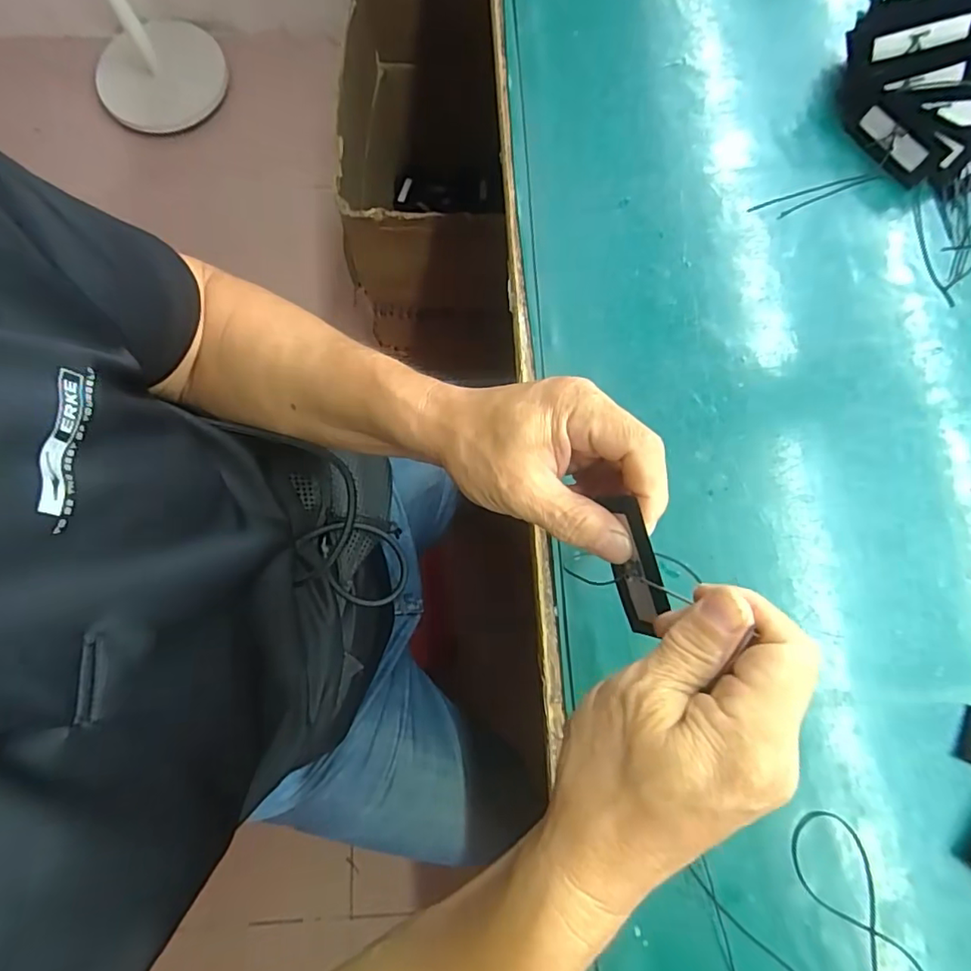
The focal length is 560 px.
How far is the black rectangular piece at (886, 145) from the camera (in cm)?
41.9
